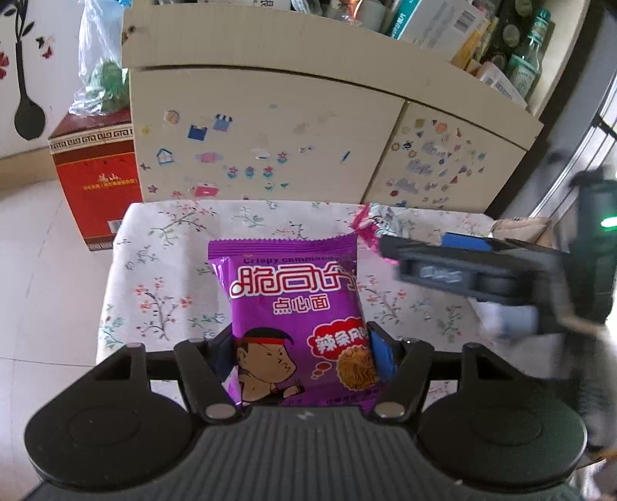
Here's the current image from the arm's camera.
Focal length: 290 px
### how far away is the floral tablecloth @ (166,293) from the point at (471,47)
No need to be exact. Write 'not visible' for anything that's not in the picture.
41 centimeters

### What's the straight distance from the point at (400,116) over to the point at (453,347)? No need to be exact.
24 centimeters

### Where in the image do you see a purple noodle snack packet, and how far from the camera (in centimetres)? Write 'not visible' for anything that's not in the picture.
(297,308), 13 centimeters

### From where this photo was taken, how far away is the point at (214,26)? No need to be exact.
16 centimeters

### Please tell me the depth of the red box as seen from the camera. No need to be exact. Write 'not visible' for anything that's not in the picture.
40 centimeters

